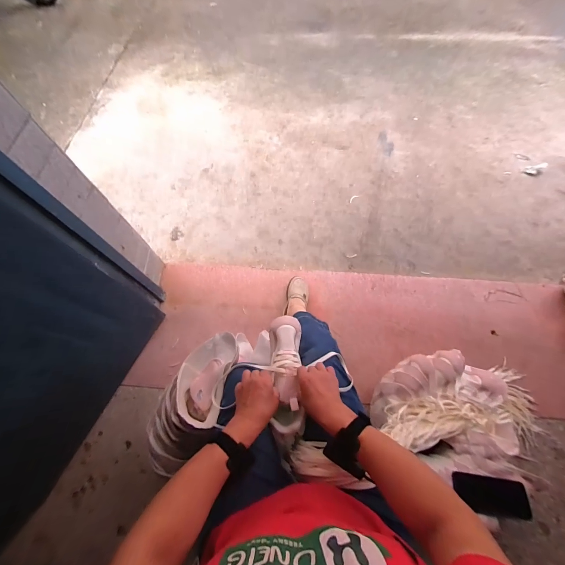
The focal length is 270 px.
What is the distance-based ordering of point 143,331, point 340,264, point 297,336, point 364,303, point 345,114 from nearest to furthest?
point 297,336 → point 143,331 → point 364,303 → point 340,264 → point 345,114

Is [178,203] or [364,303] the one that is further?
[178,203]

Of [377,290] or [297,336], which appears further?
[377,290]

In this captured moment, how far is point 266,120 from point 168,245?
104.4 cm

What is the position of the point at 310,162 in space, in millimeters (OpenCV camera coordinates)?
(156, -664, 1475)

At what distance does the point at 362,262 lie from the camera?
116.7 centimetres

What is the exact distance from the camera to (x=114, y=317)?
2.614 ft

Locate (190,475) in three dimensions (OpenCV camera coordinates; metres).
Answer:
(-0.123, 0.259, 0.358)

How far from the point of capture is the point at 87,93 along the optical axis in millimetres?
1931

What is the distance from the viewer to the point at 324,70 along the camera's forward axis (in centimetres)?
186.1

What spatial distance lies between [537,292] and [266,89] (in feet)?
6.27

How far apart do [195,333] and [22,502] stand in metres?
0.60

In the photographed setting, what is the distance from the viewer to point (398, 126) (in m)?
1.65

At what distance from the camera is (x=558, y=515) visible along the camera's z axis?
0.79 meters

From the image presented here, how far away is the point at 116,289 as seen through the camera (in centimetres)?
78.1

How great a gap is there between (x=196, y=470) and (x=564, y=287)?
144.1 cm

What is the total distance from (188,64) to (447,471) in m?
2.81

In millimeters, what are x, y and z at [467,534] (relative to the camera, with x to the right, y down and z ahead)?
(200, 274, 290)

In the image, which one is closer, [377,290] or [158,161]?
[377,290]

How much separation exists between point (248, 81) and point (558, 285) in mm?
2121

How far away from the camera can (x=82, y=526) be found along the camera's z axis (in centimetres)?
79.4

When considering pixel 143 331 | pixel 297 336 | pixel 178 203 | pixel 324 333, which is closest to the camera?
pixel 297 336

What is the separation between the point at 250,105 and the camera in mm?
1746
